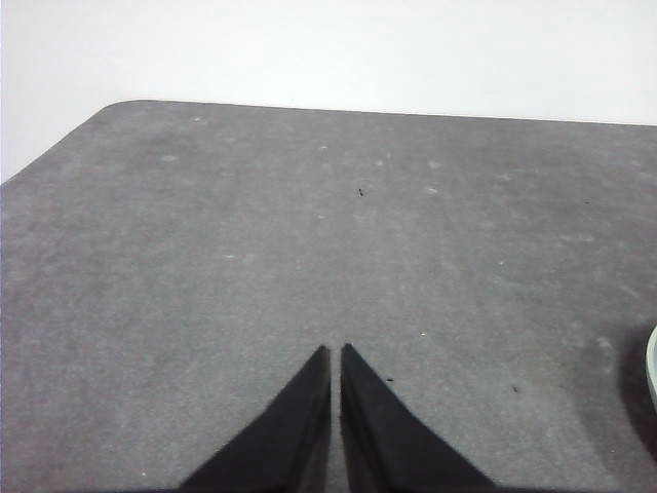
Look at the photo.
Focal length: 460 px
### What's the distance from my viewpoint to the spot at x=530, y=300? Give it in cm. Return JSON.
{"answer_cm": 34.2}

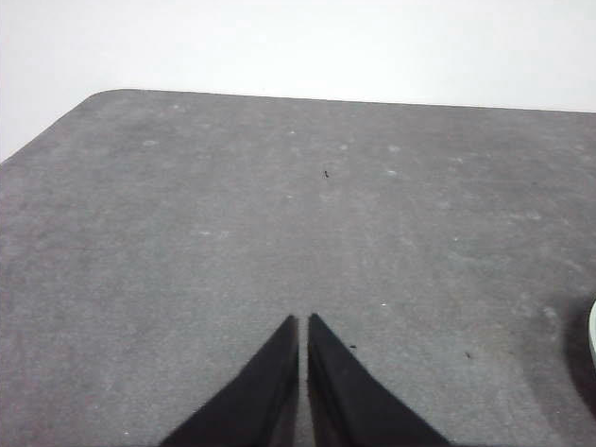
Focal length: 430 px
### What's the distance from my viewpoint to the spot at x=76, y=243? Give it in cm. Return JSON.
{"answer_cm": 34.4}

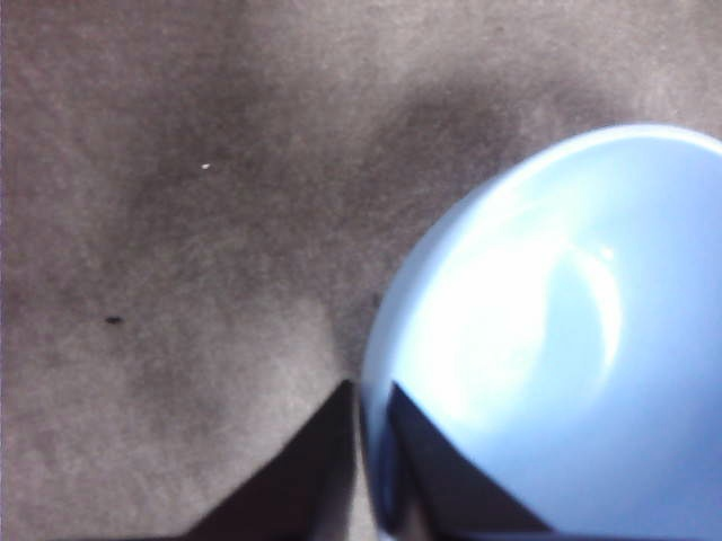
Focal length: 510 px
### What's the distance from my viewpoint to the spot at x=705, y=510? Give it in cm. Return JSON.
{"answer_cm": 14.5}

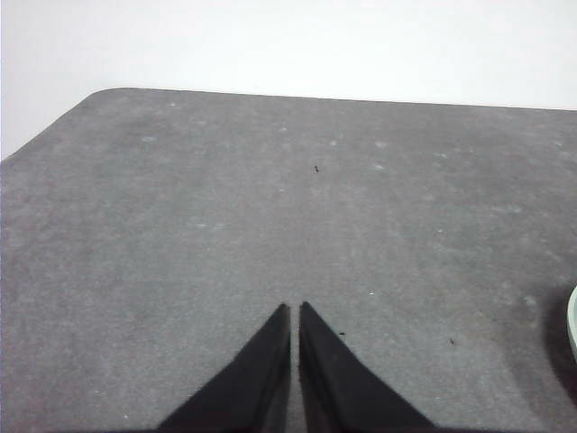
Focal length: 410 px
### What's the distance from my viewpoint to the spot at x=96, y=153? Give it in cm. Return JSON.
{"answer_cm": 47.1}

